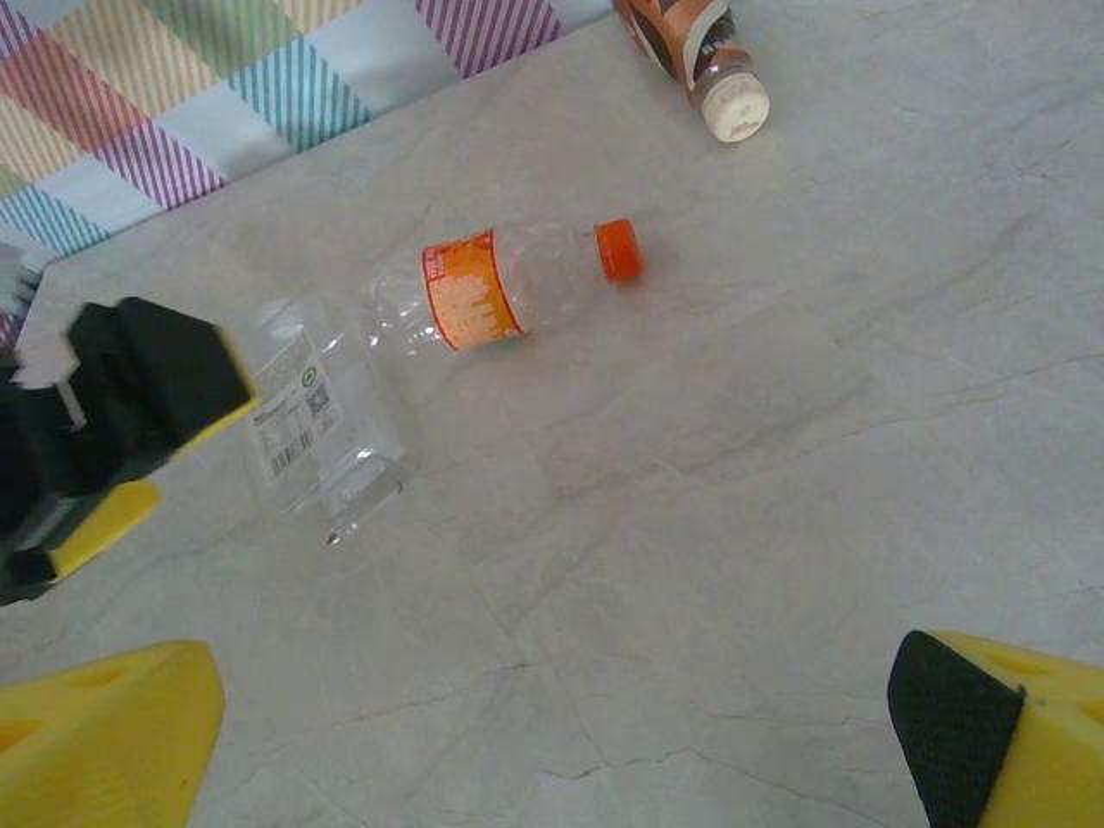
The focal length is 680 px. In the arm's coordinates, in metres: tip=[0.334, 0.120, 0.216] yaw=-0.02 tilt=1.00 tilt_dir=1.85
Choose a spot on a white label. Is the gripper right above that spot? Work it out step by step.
White label: pixel (297, 414)
Going straight down, the gripper lands at: (785, 729)
Error right in the image: about -0.226 m
Error up in the image: about 0.165 m
Image right, in the arm's axes = (cos(yaw), sin(yaw)) = (cos(-0.02), sin(-0.02)) = (1.000, -0.020)
Image up, in the arm's axes = (-sin(yaw), cos(yaw)) = (0.020, 1.000)
Move = error right * image right + error up * image up = -0.226 * (1.000, -0.020) + 0.165 * (0.020, 1.000) = (-0.223, 0.170) m
Target = tip + move = (0.334, 0.120) + (-0.223, 0.170) = (0.111, 0.290) m
Distance to move = sqrt((-0.223)^2 + 0.170^2) = 0.280 m
Lined up (within 0.02 m)? 0.280 >= 0.02, so no
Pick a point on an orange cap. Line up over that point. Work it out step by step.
Orange cap: pixel (618, 249)
Going straight down, the gripper lands at: (785, 729)
Error right in the image: about -0.039 m
Error up in the image: about 0.224 m
Image right, in the arm's axes = (cos(yaw), sin(yaw)) = (cos(-0.02), sin(-0.02)) = (1.000, -0.020)
Image up, in the arm's axes = (-sin(yaw), cos(yaw)) = (0.020, 1.000)
Move = error right * image right + error up * image up = -0.039 * (1.000, -0.020) + 0.224 * (0.020, 1.000) = (-0.035, 0.225) m
Target = tip + move = (0.334, 0.120) + (-0.035, 0.225) = (0.299, 0.345) m
Distance to move = sqrt((-0.035)^2 + 0.225^2) = 0.228 m
Already lined up (within 0.02 m)? 0.228 >= 0.02, so no
